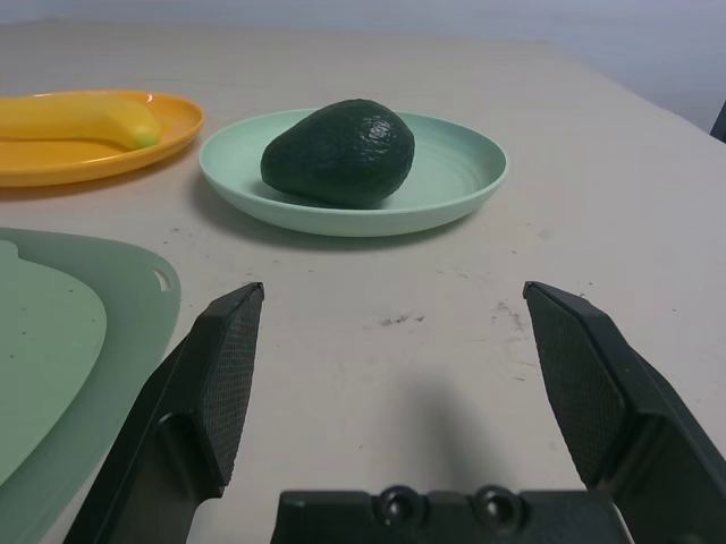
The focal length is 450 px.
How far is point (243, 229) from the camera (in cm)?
23.3
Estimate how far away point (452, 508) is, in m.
0.061
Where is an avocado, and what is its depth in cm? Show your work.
Position in the image: (346, 155)
Edge pixels: (326, 202), (352, 99)
Span in pixels = √((352 - 326)² + (202 - 99)²) = 106 px
Physical span ≈ 5.5 cm
Distance = focal length · physical span / span in pixels = 450 · 5.5 / 106 = 23.3 cm
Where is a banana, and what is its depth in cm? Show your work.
Position in the image: (64, 116)
Edge pixels: (78, 139), (82, 92)
Span in pixels = √((82 - 78)² + (139 - 92)²) = 47 px
Physical span ≈ 3.5 cm
Distance = focal length · physical span / span in pixels = 450 · 3.5 / 47 = 33.5 cm
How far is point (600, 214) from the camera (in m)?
0.263
